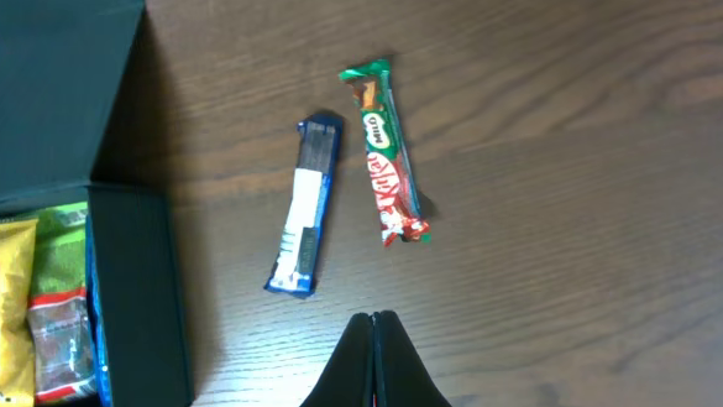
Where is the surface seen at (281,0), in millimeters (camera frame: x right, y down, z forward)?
(-67, -170, 332)

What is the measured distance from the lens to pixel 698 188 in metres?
0.281

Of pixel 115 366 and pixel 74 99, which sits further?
pixel 74 99

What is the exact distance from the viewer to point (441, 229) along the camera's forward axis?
0.308m

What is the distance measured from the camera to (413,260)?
1.021 feet

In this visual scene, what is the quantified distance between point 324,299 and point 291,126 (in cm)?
14.2

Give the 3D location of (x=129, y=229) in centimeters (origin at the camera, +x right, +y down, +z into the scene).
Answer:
(-17.2, 1.9, 29.9)

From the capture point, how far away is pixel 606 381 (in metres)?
0.288

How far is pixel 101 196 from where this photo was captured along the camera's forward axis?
27.7 centimetres

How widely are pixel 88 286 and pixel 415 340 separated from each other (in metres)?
0.258

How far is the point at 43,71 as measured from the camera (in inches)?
13.12

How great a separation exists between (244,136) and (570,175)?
0.259 meters

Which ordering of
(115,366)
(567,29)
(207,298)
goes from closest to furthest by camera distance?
(115,366), (567,29), (207,298)

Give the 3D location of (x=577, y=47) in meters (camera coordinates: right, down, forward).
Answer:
(0.163, -0.117, 0.295)

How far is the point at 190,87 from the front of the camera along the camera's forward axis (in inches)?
13.51

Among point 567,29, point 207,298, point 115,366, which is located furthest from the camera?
point 207,298

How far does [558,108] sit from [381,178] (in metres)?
0.144

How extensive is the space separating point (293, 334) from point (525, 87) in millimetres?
265

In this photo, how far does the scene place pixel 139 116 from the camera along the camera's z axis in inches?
13.79

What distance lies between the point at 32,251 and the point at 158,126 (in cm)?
13.7

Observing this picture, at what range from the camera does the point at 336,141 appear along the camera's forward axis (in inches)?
12.02

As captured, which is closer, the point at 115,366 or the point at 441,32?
the point at 115,366
